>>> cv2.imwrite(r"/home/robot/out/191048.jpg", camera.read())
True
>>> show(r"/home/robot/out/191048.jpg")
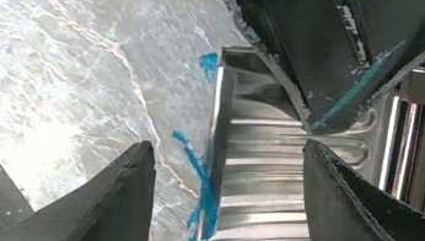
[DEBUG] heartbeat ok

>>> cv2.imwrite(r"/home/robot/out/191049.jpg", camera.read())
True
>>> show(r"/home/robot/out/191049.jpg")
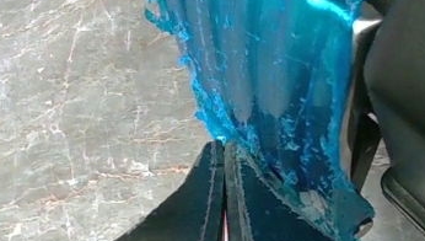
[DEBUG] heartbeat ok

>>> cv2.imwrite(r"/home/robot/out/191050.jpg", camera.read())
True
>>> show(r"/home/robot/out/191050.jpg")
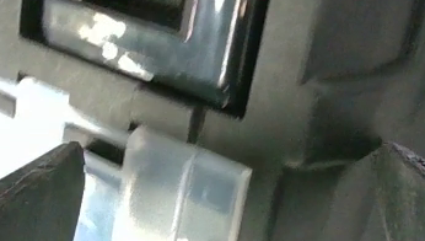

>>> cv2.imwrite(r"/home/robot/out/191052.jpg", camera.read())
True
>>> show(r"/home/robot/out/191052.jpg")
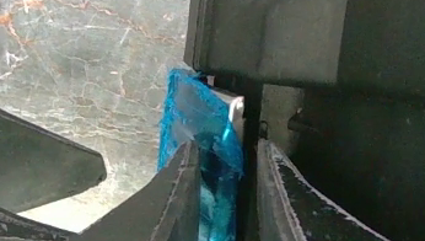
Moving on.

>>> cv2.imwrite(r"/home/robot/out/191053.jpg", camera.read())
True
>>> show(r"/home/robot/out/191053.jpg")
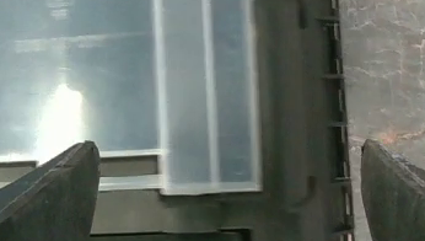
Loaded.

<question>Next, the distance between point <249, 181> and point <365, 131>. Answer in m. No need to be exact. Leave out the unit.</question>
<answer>0.22</answer>
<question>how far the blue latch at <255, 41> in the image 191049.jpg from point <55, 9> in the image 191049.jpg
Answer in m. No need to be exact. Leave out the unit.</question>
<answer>0.28</answer>
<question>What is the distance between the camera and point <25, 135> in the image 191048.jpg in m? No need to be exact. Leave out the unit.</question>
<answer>0.25</answer>
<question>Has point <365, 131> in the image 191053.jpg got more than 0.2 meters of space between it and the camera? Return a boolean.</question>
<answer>true</answer>
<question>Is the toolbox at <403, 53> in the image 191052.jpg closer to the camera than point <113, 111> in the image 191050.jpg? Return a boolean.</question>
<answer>true</answer>
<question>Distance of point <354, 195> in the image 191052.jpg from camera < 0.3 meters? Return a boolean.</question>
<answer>true</answer>
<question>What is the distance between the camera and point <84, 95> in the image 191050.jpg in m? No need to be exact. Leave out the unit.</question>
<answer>0.15</answer>
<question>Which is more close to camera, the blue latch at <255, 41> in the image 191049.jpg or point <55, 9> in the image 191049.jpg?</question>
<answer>blue latch at <255, 41> in the image 191049.jpg</answer>
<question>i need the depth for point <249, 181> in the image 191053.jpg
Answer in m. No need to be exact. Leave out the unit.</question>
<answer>0.19</answer>
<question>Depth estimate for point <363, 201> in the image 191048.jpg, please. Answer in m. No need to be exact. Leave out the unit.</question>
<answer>0.10</answer>
